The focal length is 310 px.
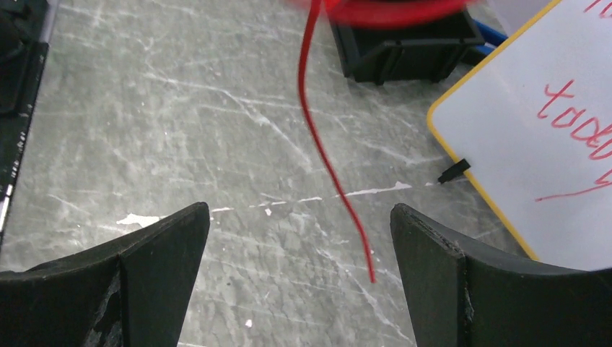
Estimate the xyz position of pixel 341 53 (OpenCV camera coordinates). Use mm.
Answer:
(41, -163, 429)

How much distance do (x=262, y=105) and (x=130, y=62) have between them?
0.185 meters

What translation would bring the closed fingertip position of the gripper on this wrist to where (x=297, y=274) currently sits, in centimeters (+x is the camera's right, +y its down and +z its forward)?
(-0.9, 8.7, 17.3)

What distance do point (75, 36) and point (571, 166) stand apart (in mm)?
617

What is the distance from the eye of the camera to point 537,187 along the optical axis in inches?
13.14

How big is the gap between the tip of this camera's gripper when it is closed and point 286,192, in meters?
0.212

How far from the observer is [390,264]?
0.340 m

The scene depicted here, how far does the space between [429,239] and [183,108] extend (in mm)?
366

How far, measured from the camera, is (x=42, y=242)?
0.992 feet

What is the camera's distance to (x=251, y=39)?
0.458 m

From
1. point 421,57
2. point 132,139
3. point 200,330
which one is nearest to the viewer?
point 200,330

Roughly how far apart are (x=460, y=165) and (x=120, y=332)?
1.206 ft

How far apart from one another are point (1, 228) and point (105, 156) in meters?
0.112

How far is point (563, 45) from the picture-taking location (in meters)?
0.311

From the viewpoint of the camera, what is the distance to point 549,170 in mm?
326

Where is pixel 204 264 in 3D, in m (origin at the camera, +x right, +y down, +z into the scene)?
(-0.108, 0.093, 0.314)

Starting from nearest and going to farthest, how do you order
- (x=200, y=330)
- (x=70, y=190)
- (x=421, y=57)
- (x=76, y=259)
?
1. (x=76, y=259)
2. (x=200, y=330)
3. (x=70, y=190)
4. (x=421, y=57)

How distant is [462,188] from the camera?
0.395m

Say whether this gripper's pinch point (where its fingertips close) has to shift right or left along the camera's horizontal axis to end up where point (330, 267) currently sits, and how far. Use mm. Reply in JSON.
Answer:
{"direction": "right", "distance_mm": 26}

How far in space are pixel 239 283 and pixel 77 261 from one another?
248 mm

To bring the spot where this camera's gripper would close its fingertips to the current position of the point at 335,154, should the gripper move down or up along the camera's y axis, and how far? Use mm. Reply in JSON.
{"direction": "up", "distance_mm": 41}

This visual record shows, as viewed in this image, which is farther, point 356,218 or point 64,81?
point 64,81

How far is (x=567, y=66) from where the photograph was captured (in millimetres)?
310

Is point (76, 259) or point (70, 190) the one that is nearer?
point (76, 259)

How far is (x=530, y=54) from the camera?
0.328m

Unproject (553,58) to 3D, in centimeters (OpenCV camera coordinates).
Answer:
(24.7, -11.6, 31.7)

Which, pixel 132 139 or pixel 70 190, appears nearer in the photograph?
pixel 70 190
